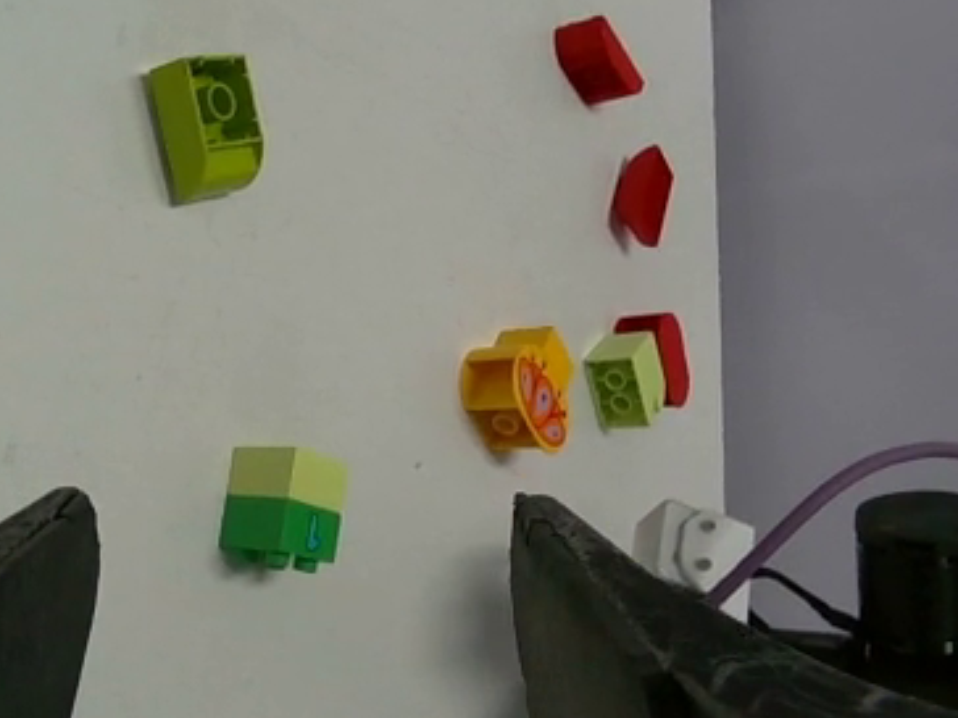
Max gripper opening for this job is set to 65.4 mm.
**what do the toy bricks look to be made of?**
Molded plastic

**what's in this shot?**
Toy building bricks in green, yellow-orange and red are scattered on a white surface, with dark gripper fingers at the bottom and a cable and black equipment at the lower right.

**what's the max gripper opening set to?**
The max gripper opening is set to 65.4 mm.

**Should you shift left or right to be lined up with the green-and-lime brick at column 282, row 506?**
left

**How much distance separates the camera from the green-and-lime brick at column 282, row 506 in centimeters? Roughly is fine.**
37 cm

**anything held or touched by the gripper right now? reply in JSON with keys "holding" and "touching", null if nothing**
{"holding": null, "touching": null}

